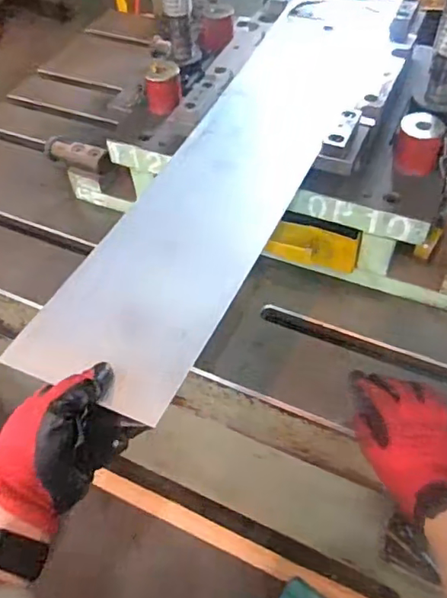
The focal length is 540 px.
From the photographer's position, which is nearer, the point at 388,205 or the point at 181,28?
the point at 388,205

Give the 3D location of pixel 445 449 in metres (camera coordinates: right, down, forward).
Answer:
(0.236, 0.160, 0.587)

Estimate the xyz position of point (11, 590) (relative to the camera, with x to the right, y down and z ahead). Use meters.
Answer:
(-0.135, 0.186, 0.346)

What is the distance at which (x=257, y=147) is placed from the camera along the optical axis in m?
0.628

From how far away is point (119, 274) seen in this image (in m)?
0.511

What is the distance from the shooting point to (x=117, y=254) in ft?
1.728

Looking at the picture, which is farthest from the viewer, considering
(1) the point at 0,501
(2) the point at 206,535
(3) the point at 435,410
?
(2) the point at 206,535

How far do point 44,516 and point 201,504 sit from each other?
94.7 cm

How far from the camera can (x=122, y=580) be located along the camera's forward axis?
1.337 metres

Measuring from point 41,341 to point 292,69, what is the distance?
19.60 inches

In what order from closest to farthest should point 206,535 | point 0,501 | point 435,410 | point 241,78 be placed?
point 0,501 < point 435,410 < point 241,78 < point 206,535

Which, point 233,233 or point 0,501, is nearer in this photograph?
point 0,501

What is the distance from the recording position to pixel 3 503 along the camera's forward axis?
355 mm

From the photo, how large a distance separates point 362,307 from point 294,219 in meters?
0.152

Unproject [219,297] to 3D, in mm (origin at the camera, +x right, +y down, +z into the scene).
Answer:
(-4, -2, 492)

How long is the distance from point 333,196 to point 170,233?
22.4 cm

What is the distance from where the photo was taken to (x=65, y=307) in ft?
1.607

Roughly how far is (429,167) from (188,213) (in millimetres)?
309

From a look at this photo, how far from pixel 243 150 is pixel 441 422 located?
374 millimetres

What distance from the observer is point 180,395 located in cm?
74.8

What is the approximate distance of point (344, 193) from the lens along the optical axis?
2.144 feet

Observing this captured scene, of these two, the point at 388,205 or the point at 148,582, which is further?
the point at 148,582

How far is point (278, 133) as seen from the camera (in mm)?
640
